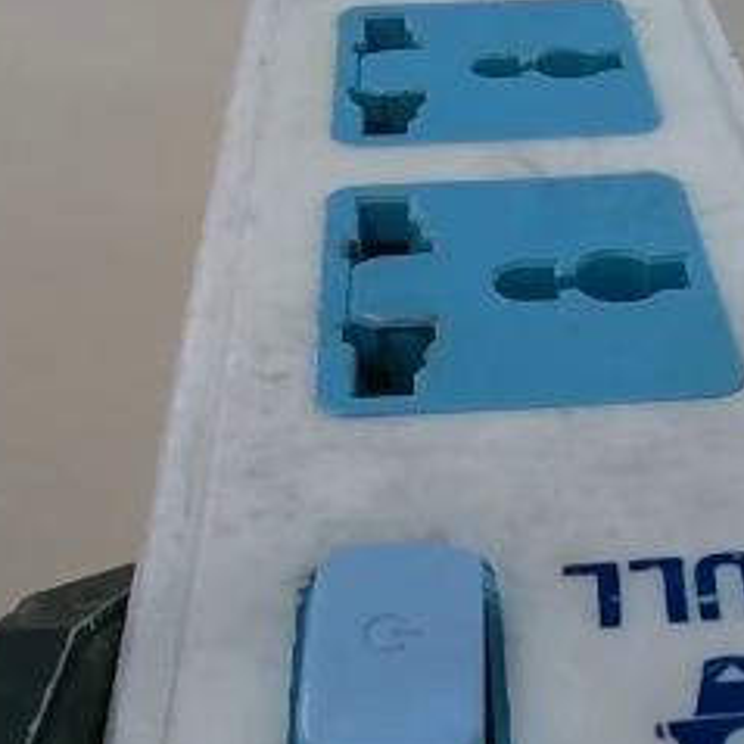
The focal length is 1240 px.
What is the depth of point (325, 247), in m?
0.106
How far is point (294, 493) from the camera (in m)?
0.083
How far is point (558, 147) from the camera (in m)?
0.117
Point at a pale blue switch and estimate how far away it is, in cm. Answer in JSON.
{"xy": [390, 680], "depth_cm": 6.8}
